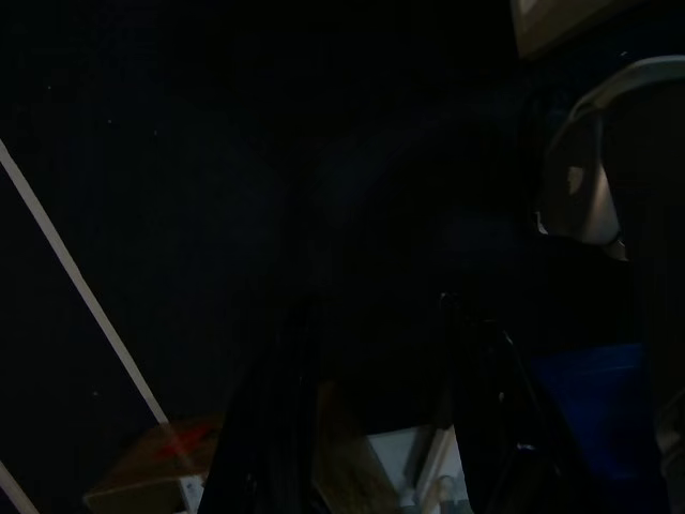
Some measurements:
| closest to lens, the point at (413, 139) or the point at (409, 449) | point at (413, 139) |
| the point at (441, 126) range from camera (cm) | 53.8 |
| estimated depth of the point at (121, 150) (cm) | 60.7 |
